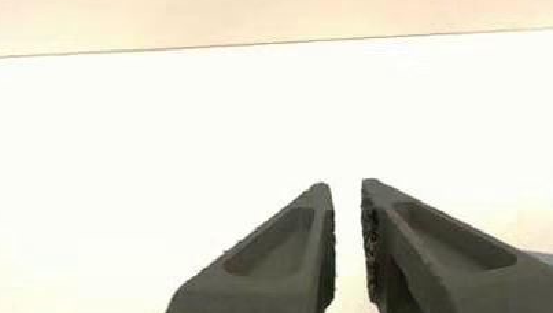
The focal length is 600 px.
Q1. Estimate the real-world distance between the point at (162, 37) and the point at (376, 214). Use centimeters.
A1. 54.5 cm.

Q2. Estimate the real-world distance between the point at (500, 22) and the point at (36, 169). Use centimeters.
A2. 52.5 cm.

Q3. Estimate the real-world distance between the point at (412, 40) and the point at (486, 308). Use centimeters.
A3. 62.2 cm.

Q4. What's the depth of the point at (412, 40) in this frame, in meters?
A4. 0.667 m.

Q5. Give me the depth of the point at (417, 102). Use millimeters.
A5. 619 mm.

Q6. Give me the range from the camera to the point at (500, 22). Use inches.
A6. 26.7 in.

